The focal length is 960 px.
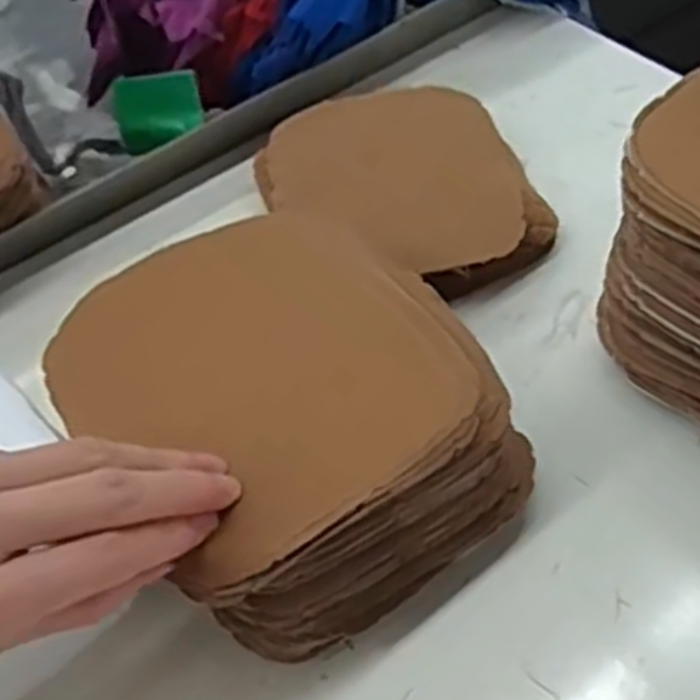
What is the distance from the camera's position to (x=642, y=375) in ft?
1.269

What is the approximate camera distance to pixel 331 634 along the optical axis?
34.8 cm

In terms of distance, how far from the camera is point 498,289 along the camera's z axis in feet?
1.542

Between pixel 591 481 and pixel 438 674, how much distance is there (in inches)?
4.03

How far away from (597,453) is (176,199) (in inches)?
11.28

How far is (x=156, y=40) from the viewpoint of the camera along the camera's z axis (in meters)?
0.588

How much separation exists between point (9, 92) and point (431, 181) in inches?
9.71

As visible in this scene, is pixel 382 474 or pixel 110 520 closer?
pixel 110 520

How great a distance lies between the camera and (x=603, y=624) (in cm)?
34.6

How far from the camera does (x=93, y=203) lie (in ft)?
1.791

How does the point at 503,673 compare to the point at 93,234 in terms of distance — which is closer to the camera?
the point at 503,673

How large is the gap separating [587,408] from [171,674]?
0.658 feet

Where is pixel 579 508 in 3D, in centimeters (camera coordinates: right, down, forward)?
(9.3, 6.5, 37.9)

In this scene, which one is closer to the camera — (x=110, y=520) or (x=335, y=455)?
(x=110, y=520)

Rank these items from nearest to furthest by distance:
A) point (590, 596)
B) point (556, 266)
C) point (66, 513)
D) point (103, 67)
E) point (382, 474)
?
1. point (66, 513)
2. point (382, 474)
3. point (590, 596)
4. point (556, 266)
5. point (103, 67)

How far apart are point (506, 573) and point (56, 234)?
316 millimetres

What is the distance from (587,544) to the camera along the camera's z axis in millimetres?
368

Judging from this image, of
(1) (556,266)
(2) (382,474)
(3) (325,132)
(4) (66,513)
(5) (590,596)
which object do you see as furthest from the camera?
(3) (325,132)

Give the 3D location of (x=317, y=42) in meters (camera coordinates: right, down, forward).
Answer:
(-0.016, -0.171, 0.554)

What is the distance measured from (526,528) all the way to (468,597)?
3.7cm

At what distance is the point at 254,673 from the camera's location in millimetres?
359

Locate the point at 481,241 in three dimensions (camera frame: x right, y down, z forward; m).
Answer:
(0.063, -0.051, 0.453)

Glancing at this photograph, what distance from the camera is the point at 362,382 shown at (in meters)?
0.347
